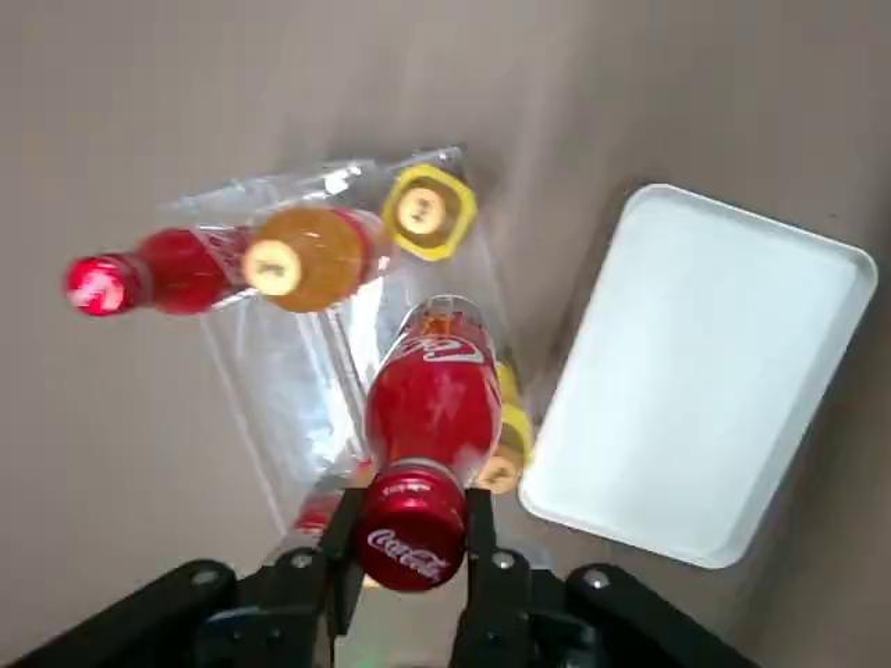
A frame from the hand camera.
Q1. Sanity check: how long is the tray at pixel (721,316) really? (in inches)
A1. My estimate is 14.9 in.

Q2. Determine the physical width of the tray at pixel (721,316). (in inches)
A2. I'd put it at 10.6 in.

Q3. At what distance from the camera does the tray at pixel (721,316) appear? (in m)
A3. Maybe 0.559 m.

